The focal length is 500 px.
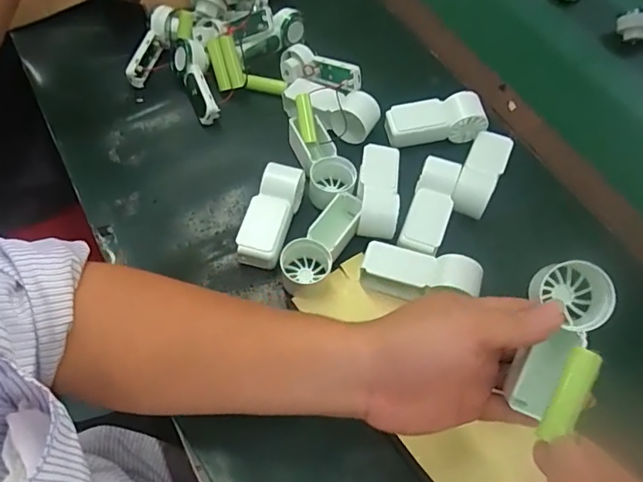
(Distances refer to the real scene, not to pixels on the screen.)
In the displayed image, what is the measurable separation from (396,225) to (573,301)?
0.488ft

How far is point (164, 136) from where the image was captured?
486 millimetres

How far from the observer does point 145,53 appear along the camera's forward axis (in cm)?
50.9

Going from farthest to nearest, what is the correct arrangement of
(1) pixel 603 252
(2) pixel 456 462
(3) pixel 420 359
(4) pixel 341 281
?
(1) pixel 603 252 → (4) pixel 341 281 → (2) pixel 456 462 → (3) pixel 420 359

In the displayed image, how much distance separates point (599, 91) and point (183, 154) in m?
0.454

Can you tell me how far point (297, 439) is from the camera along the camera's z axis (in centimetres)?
37.2

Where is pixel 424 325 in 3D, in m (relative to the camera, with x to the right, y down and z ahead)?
(0.054, 0.044, 0.263)

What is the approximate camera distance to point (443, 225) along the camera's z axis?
1.365ft

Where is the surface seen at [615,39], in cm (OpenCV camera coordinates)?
(36.1, -24.7, 61.7)

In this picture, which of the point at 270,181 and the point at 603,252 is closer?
the point at 270,181

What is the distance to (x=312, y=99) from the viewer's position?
0.467m

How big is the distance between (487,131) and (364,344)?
295 millimetres

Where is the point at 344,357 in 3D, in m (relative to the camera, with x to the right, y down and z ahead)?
(0.012, 0.063, 0.273)

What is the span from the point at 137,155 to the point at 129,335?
229 mm

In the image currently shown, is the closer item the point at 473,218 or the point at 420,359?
the point at 420,359

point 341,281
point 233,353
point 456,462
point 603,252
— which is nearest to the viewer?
point 233,353

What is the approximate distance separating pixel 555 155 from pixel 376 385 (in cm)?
34.0

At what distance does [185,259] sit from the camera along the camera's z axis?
423 millimetres

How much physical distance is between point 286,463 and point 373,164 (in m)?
0.254

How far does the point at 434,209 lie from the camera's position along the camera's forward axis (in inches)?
16.71

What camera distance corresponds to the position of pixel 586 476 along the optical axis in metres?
0.218

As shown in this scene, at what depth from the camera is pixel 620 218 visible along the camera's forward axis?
1.549 ft

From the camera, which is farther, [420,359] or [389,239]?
[389,239]
